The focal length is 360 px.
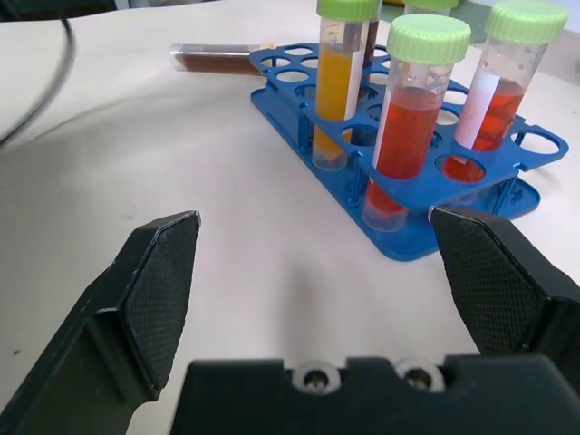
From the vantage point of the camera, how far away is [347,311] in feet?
0.579

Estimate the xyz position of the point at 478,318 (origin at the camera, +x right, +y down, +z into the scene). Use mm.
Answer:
(42, 22, 78)

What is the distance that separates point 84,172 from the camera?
0.258m

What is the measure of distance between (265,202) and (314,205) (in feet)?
0.108

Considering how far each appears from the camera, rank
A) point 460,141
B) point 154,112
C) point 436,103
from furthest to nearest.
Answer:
point 154,112 > point 460,141 > point 436,103

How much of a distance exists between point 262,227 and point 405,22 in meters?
0.130

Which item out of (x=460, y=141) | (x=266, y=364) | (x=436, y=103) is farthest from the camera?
(x=460, y=141)

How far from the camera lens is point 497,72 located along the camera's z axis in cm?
18.2

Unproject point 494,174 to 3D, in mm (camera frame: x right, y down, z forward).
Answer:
(112, -23, 191)

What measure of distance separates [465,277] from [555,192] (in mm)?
210

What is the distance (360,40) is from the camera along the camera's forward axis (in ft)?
0.679

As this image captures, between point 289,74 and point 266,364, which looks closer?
point 266,364

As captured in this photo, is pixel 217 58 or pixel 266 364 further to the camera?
pixel 217 58

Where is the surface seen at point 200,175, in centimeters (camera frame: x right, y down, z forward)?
(-6.1, -3.0, 25.6)

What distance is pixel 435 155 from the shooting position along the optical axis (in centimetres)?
20.4

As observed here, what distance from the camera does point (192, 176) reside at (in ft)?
0.836

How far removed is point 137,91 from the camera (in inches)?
13.75

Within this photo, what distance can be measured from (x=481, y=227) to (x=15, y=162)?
12.37 inches

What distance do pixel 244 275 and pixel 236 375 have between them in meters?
0.142

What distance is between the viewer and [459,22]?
0.151 metres

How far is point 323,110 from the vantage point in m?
0.238

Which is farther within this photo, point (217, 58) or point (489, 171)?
point (217, 58)

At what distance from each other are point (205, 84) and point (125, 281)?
342 millimetres
